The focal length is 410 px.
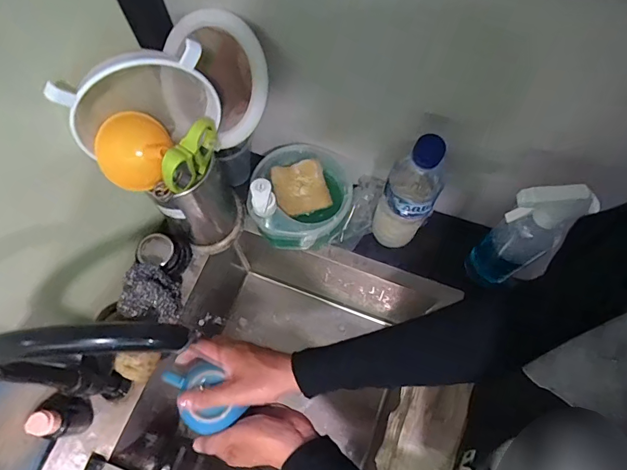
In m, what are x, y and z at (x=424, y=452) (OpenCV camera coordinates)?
(0.143, 0.280, 0.520)

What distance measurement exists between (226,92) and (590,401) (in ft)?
1.525

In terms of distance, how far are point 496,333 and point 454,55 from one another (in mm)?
270

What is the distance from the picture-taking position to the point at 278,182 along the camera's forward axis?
59.4 cm

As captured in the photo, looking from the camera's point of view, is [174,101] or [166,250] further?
[166,250]

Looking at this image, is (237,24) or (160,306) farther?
(160,306)

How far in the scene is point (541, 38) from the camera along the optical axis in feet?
1.175

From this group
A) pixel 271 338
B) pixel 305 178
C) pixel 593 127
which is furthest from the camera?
pixel 271 338

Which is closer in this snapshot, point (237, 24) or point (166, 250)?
point (237, 24)

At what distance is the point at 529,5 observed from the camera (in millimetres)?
326

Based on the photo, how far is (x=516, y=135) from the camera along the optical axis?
0.471m

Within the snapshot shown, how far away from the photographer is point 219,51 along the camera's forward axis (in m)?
0.481

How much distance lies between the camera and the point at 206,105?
472mm

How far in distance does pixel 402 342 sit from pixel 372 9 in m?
0.328

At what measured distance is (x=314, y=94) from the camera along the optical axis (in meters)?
0.537

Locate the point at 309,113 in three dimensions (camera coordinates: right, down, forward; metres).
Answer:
(-0.005, -0.162, 0.570)

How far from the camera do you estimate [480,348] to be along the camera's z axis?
1.364 feet

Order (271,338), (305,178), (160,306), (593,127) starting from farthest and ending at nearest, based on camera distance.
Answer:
(271,338) > (305,178) > (160,306) > (593,127)

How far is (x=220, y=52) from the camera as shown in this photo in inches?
18.94

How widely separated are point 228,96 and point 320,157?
16.7 cm

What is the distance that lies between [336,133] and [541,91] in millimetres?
255

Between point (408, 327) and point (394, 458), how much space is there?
7.90 inches

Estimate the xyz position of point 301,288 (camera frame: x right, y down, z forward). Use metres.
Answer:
(-0.024, 0.105, 0.801)
